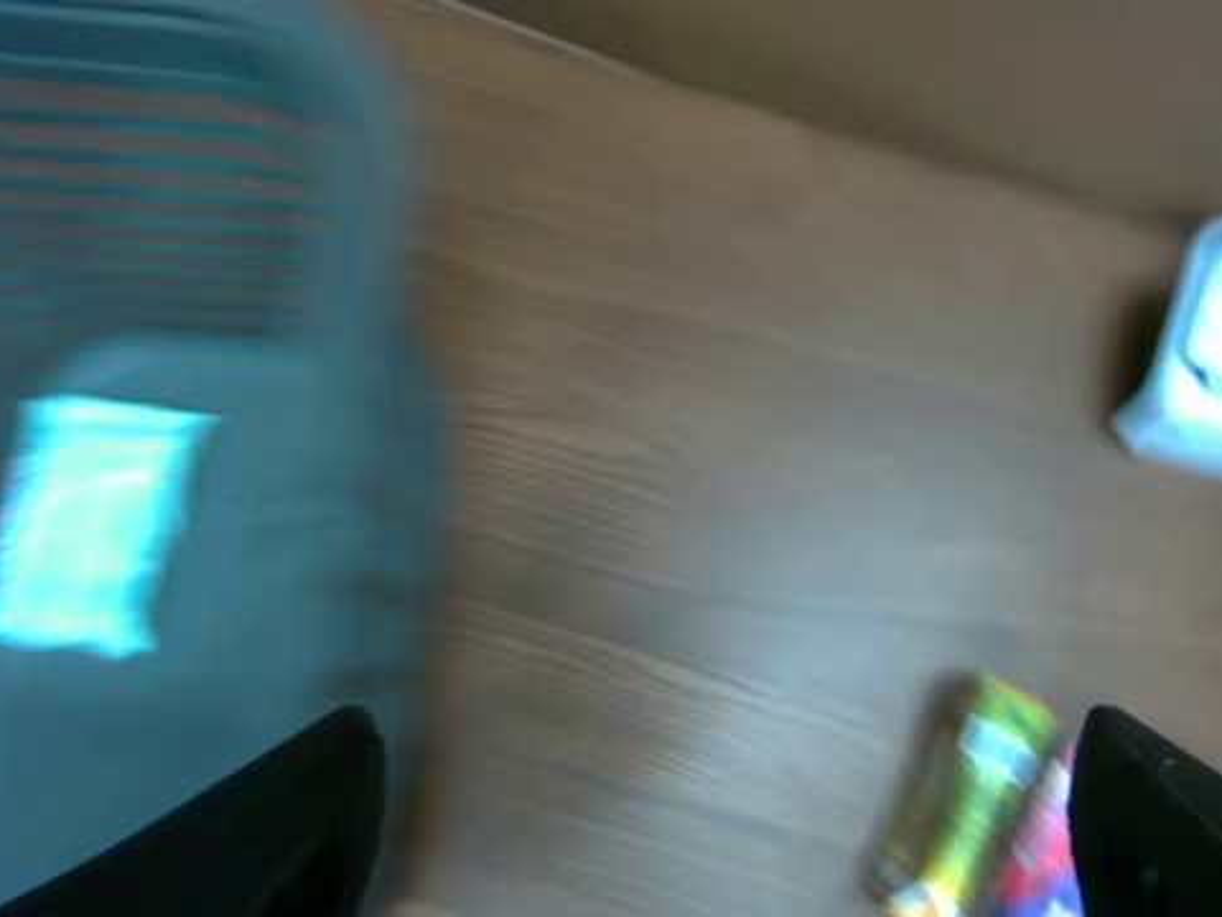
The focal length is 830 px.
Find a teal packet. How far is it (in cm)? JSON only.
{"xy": [90, 508], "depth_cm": 44.9}
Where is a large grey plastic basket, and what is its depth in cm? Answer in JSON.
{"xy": [154, 182], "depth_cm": 51.0}
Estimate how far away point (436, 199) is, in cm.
54.9
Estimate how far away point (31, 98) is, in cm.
51.8
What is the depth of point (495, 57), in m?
0.58
